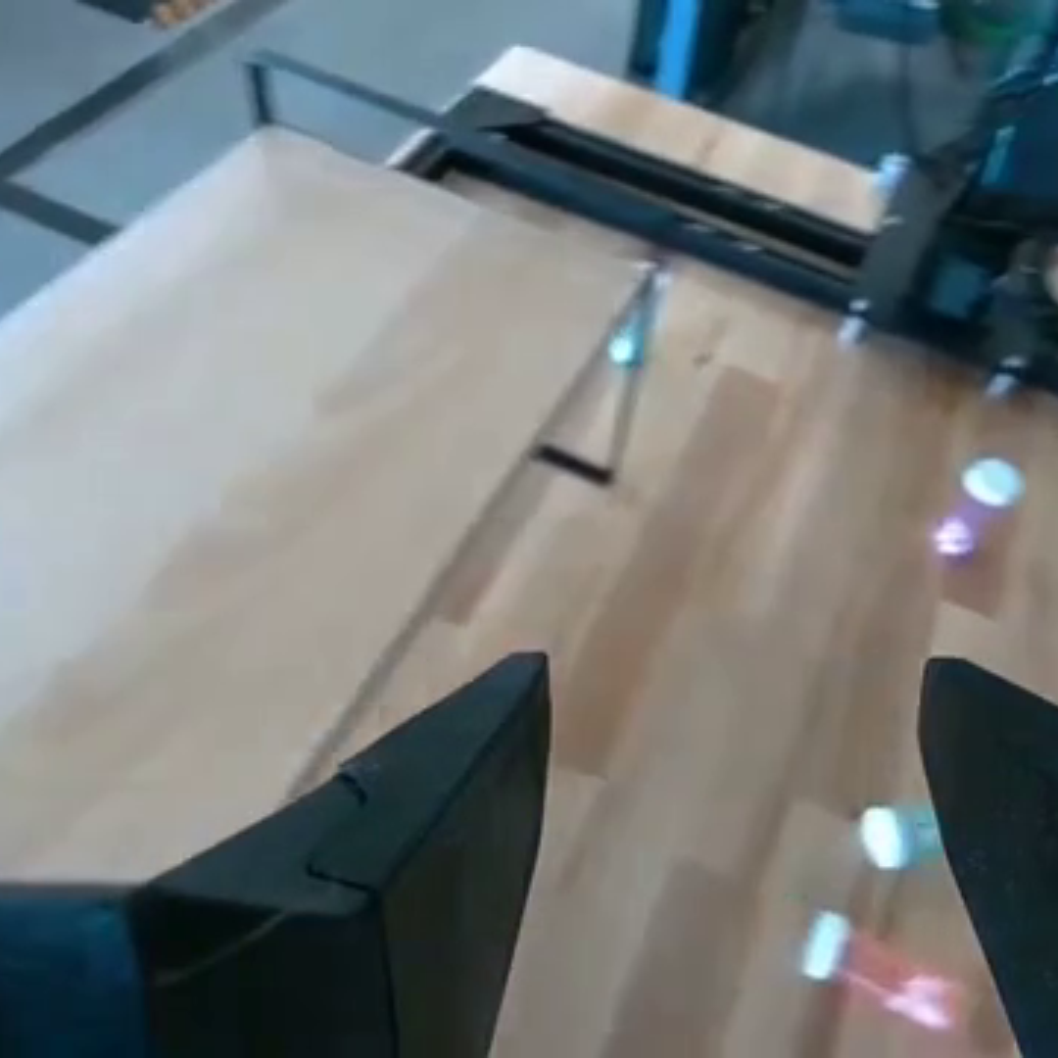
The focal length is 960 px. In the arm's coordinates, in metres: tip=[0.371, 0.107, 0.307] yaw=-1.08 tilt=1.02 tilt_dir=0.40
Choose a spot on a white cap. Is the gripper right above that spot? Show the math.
White cap: pixel (991, 480)
Where the gripper would land: (610, 1023)
Error right in the picture: about 0.199 m
Error up in the picture: about 0.280 m
Picture right, in the arm's axes = (cos(yaw), sin(yaw)) = (cos(-1.08), sin(-1.08)) = (0.471, -0.882)
Picture up, in the arm's axes = (-sin(yaw), cos(yaw)) = (0.882, 0.471)
Move = error right * picture right + error up * picture up = 0.199 * (0.471, -0.882) + 0.280 * (0.882, 0.471) = (0.341, -0.044) m
Goal = tip + move = (0.371, 0.107) + (0.341, -0.044) = (0.712, 0.063) m
Distance to move = sqrt(0.341^2 + (-0.044)^2) = 0.344 m
Lined up (within 0.02 m)? 0.344 >= 0.02, so no
